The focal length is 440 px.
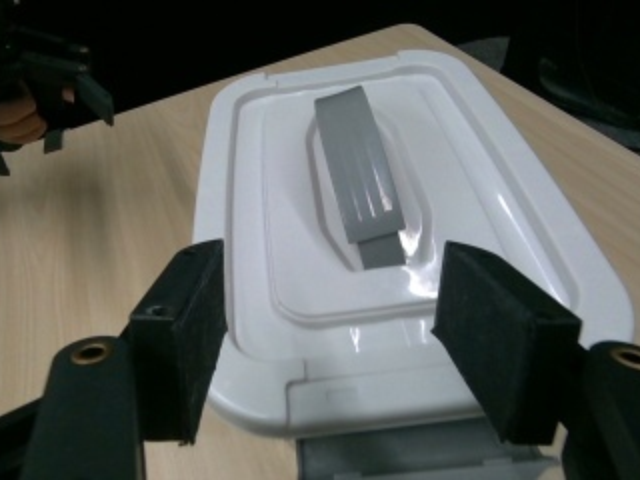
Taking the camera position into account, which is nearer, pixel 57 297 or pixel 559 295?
pixel 559 295

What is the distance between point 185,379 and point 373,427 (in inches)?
3.82

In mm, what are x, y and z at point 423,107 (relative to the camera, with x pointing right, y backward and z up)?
(63, -271, 81)

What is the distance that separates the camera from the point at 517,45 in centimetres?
152.2

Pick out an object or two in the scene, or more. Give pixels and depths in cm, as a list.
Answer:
- white lid (387, 211): 18.4 cm

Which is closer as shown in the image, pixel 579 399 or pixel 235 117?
pixel 579 399

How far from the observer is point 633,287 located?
0.32m

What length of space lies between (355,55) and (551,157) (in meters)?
0.29

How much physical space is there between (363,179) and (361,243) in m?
0.03

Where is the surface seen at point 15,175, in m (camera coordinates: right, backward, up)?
(-0.351, -0.474, 0.075)

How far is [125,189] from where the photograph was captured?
1.446 ft

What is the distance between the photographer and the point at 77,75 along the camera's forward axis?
1.099 feet

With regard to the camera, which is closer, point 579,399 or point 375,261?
point 579,399

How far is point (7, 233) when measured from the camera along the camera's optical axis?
1.346 feet

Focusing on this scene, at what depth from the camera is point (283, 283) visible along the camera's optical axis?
0.605 feet

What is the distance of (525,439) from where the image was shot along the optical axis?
77 millimetres

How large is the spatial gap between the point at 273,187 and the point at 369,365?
110mm

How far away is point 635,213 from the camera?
1.216ft
